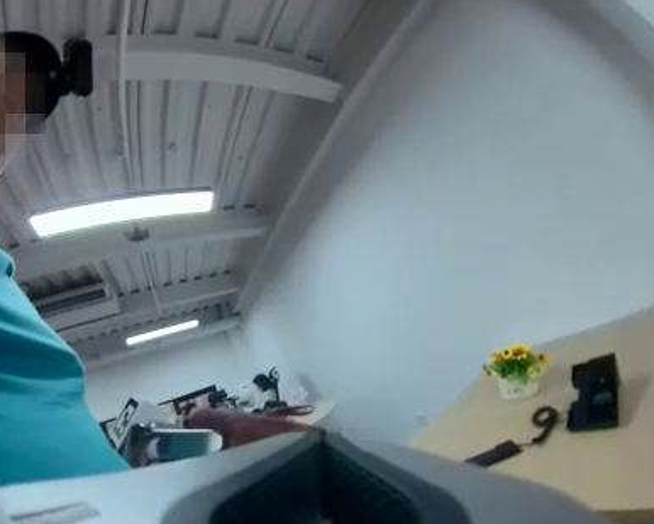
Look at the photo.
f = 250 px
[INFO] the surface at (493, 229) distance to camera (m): 1.14
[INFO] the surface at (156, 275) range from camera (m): 3.14
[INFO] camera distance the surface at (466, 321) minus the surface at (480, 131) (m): 0.18
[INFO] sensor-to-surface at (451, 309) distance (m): 1.37
